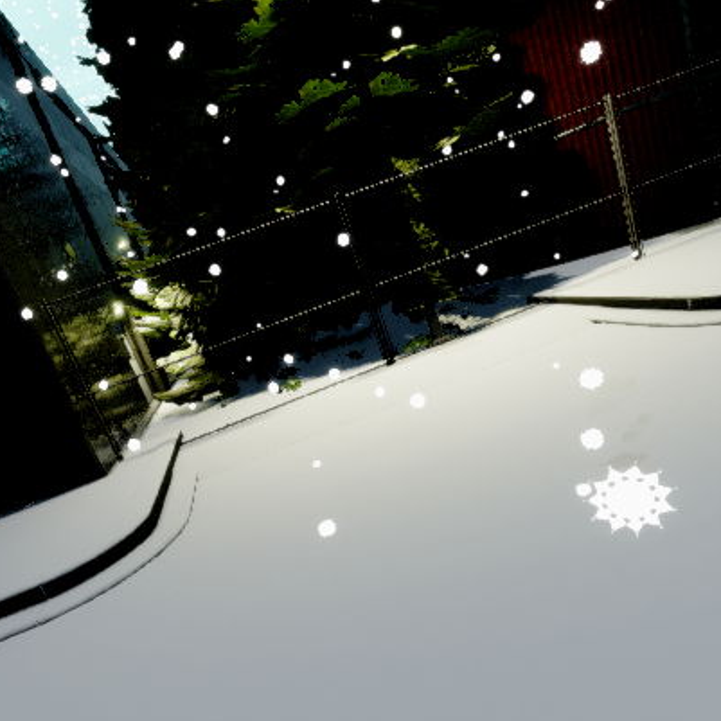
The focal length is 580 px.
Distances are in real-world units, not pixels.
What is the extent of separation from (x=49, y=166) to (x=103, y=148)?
12.7 m

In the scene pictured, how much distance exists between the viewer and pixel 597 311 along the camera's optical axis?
9.56m

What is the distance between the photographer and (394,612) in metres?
3.69

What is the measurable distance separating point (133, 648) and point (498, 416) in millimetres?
4443

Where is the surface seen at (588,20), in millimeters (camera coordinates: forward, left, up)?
(14015, -4952, 7339)

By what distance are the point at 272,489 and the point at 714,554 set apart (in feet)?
15.0

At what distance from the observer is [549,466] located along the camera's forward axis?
5.04 m

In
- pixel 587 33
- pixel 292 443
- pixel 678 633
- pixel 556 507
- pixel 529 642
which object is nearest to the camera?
pixel 678 633

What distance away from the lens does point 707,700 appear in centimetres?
243

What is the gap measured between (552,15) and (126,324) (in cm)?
1332

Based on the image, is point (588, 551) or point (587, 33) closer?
point (588, 551)

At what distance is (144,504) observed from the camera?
22.3ft

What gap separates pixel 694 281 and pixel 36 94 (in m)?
17.1

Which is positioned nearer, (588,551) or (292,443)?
(588,551)

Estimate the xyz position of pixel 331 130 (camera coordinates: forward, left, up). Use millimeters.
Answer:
(10820, 556, 4025)

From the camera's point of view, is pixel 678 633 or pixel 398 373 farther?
pixel 398 373

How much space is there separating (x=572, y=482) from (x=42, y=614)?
16.6 feet

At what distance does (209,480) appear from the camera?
7.86 meters

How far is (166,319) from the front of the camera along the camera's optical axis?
15.1 meters

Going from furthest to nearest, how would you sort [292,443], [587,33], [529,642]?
1. [587,33]
2. [292,443]
3. [529,642]

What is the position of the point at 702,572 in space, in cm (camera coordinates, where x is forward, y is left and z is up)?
(322, -190, -120)

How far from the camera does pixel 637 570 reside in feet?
11.1

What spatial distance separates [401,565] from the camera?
4227 millimetres
